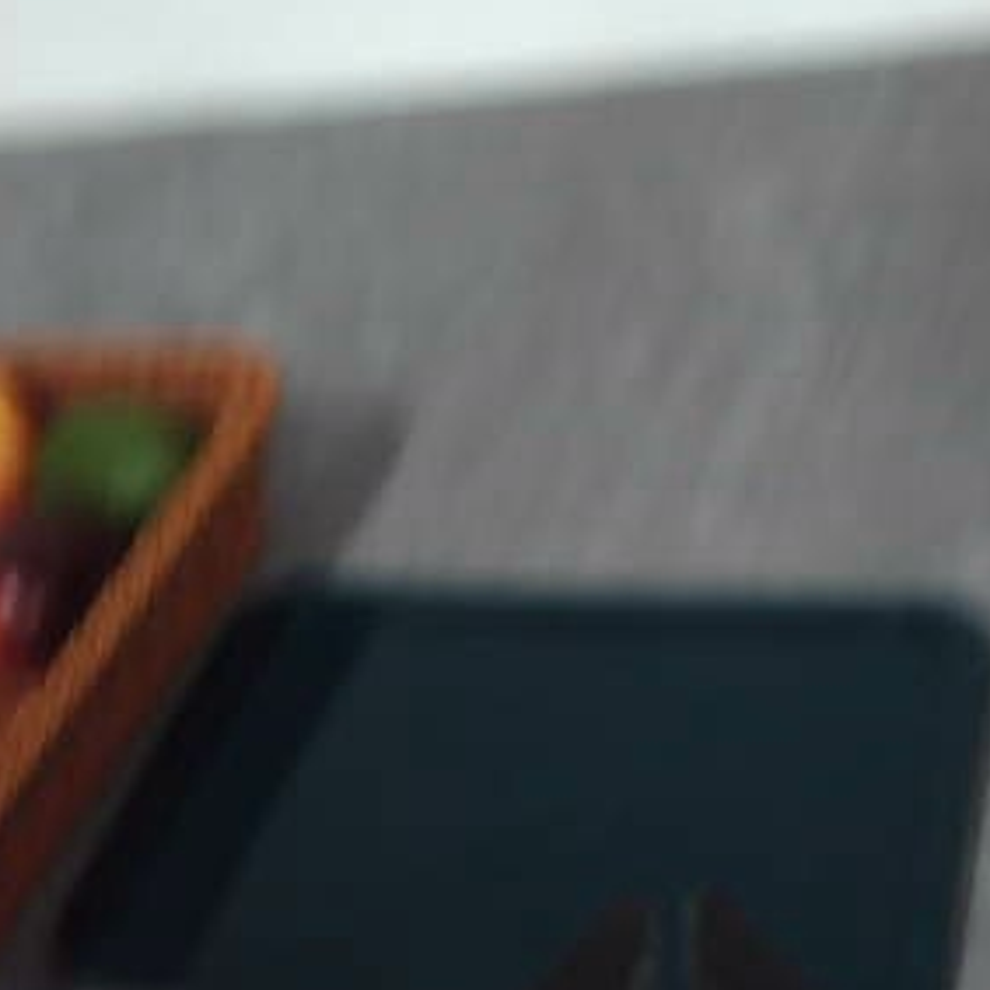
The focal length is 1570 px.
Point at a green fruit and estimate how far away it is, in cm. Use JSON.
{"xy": [110, 460], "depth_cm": 54.3}
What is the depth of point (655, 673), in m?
0.49
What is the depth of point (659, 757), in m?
0.47
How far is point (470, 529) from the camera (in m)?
0.56
